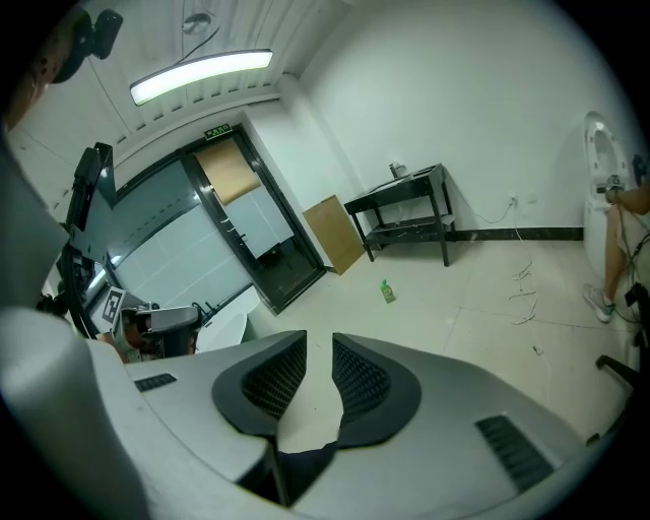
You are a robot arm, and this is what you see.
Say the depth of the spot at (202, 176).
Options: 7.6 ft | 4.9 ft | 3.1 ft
4.9 ft
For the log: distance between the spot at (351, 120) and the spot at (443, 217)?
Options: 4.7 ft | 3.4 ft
4.7 ft
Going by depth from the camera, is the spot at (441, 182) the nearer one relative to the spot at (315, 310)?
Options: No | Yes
Yes
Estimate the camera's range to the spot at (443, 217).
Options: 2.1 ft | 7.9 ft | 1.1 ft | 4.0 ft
4.0 ft
